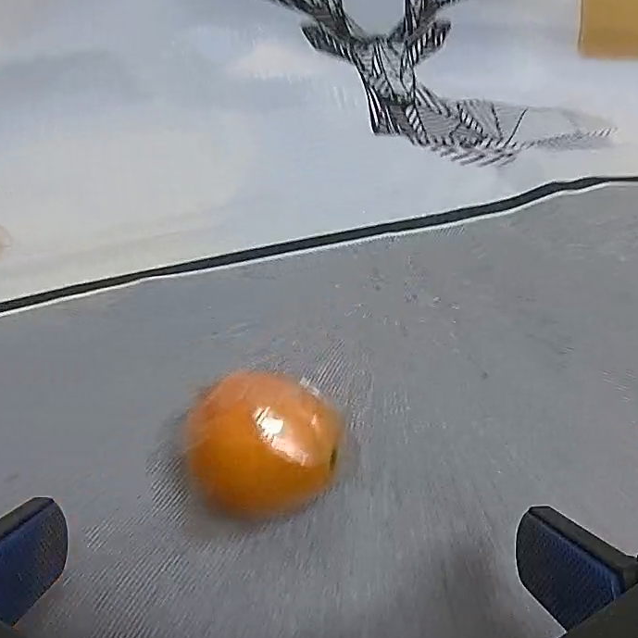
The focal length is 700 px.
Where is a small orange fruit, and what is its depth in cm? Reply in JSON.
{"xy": [264, 457], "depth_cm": 16.4}
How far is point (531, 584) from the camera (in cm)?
12.1
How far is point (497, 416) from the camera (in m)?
0.20
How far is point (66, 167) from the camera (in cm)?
29.3
